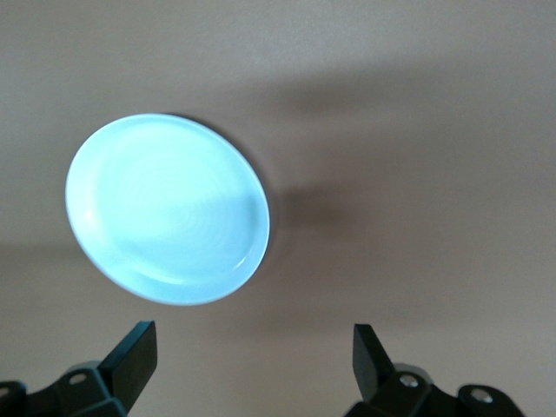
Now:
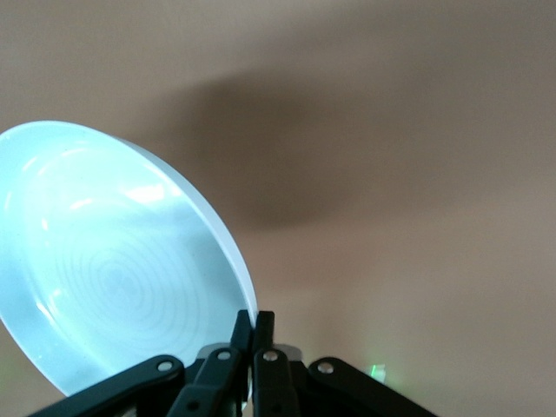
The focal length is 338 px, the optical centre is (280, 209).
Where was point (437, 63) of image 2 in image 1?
[444, 214]
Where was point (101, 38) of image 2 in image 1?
[62, 145]
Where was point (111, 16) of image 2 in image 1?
[76, 125]
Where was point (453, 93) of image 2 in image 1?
[462, 246]
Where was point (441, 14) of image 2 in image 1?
[451, 165]
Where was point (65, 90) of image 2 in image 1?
[15, 192]
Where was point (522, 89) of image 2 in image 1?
[542, 251]
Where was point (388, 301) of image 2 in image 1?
out of view
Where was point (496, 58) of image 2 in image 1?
[512, 216]
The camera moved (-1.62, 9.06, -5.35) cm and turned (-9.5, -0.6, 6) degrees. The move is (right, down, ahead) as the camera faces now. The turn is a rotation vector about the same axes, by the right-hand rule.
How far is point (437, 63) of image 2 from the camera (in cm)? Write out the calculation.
Same point in image 1: (444, 214)
Lens distortion: small
With the camera's turn undone = (444, 214) rotated by (9.5, 0.6, -6) degrees = (448, 140)
Parallax in y = 140 - 63 = 77 px
Pixels from centre = 140 - 209 = -69 px
Depth = (focal length * move down - pixels from centre * move ahead) / parallax = (338 * 9.06 - (-69) * (-5.35)) / 77 = (3062.28 - 369.15) / 77 = 2693.13 / 77 = 35.0 cm
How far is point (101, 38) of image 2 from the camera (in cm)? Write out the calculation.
Same point in image 1: (62, 145)
Lens distortion: small
With the camera's turn undone = (62, 145) rotated by (9.5, 0.6, -6) degrees = (50, 110)
Parallax in y = 110 - 38 = 72 px
Pixels from centre = 110 - 209 = -99 px
Depth = (focal length * move down - pixels from centre * move ahead) / parallax = (338 * 9.06 - (-99) * (-5.35)) / 72 = (3062.28 - 529.65) / 72 = 2532.63 / 72 = 35.2 cm
